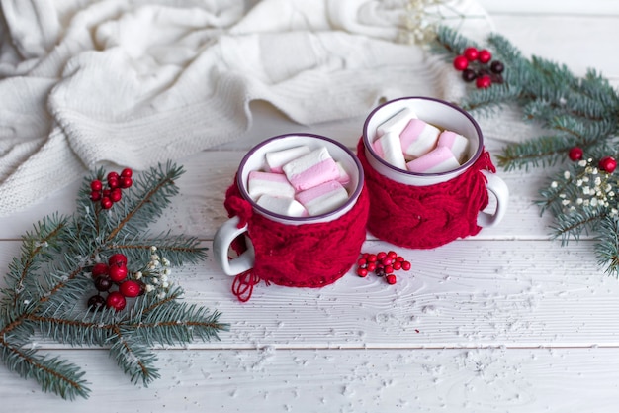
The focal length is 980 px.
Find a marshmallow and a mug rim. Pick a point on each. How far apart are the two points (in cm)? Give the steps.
Marshmallow: at (311, 169), depth ≈ 67.9 cm
Mug rim: at (308, 218), depth ≈ 63.8 cm
Gap in the image plane ≈ 3.3 cm
Depth gap = 67.9 − 63.8 = 4.1 cm
Total distance = √(gap in the image plane² + depth gap²) = √(3.3² + 4.1²) = 5.3 cm
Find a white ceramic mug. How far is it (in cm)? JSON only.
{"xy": [258, 163], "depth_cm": 69.4}
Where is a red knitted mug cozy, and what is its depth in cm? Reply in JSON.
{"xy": [297, 247], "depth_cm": 64.6}
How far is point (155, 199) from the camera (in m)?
0.735
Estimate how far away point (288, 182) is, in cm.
68.0
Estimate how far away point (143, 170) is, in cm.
78.9
